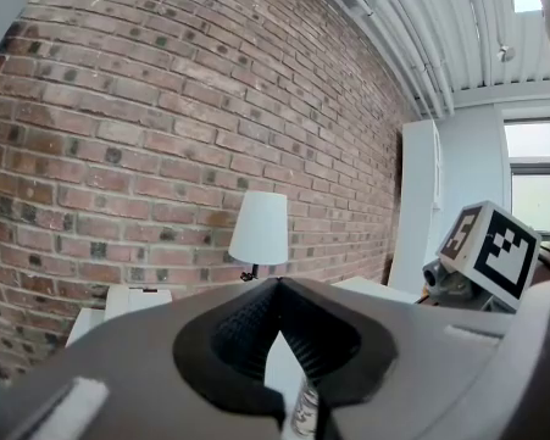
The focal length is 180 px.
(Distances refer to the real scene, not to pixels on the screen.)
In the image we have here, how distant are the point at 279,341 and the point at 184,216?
0.418 meters

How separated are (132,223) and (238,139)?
1.251 ft

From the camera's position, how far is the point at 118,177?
0.365m

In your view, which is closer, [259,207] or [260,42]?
[259,207]

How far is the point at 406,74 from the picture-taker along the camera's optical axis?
4.355 ft

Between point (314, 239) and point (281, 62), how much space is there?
2.487 ft

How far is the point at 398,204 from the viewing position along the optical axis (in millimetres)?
1434

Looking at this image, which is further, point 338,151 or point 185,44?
point 338,151

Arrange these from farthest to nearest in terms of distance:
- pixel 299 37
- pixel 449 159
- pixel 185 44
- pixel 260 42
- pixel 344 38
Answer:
pixel 449 159, pixel 344 38, pixel 299 37, pixel 260 42, pixel 185 44

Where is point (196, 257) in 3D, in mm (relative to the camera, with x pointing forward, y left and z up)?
(518, 225, -113)

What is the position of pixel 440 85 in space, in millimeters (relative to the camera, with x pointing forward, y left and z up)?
(1241, -1839, 1398)

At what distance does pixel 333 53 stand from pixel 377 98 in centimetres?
55.0

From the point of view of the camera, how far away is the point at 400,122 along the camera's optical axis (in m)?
1.382

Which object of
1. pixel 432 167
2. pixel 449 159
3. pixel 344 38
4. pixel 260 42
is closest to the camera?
pixel 260 42

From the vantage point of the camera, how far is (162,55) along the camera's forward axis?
1.117 feet

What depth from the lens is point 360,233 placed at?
3.469ft

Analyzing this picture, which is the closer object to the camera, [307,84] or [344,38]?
[307,84]

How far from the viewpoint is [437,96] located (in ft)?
4.760

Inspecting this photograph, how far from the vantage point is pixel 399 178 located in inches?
55.29

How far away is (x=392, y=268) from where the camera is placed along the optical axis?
132.1 cm

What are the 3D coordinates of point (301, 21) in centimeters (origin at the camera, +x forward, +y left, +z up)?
(57.5, -12.4, 95.3)

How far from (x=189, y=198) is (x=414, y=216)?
1474 mm

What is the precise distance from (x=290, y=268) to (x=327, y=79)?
35.69 inches
